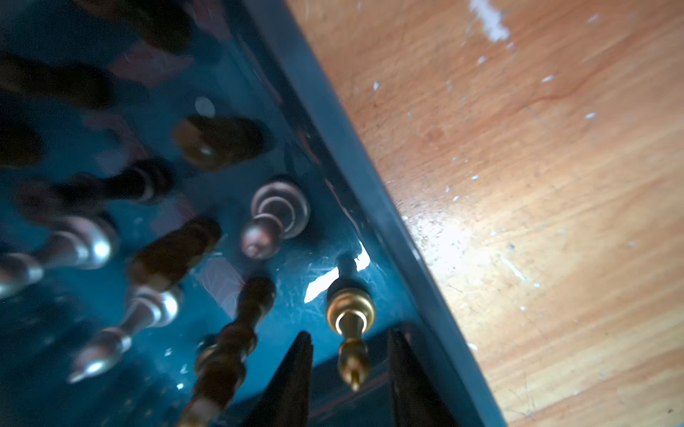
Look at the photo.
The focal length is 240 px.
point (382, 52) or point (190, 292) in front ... point (382, 52)
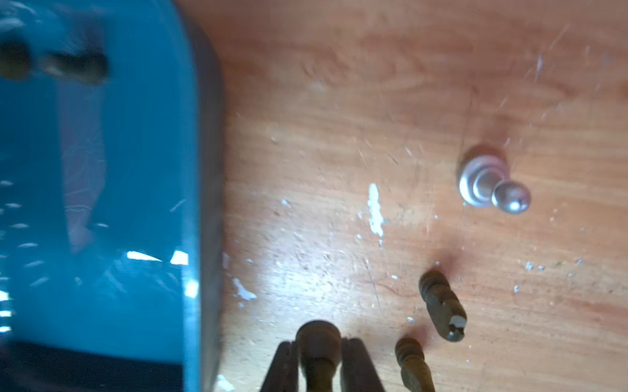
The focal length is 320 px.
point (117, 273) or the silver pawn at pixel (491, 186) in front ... the silver pawn at pixel (491, 186)
